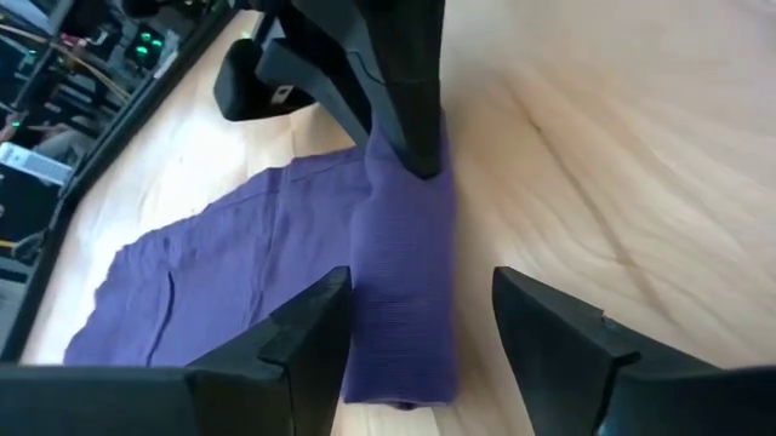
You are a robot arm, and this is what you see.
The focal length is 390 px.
Sideways move to line up with the cloth near (335, 211), please. A rough figure will do. Answer: Left: 0.04 m
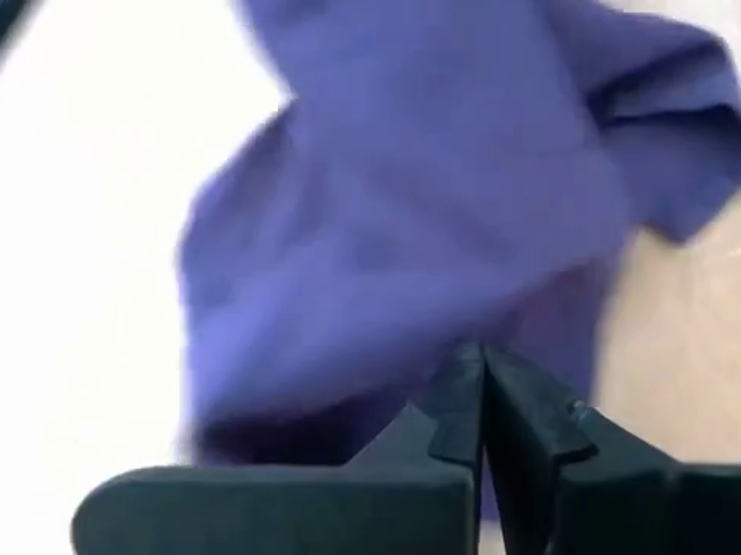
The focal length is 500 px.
Sideways move to line up with the cloth near (504, 128), please. A rough figure will do. Answer: Right: 0.01 m
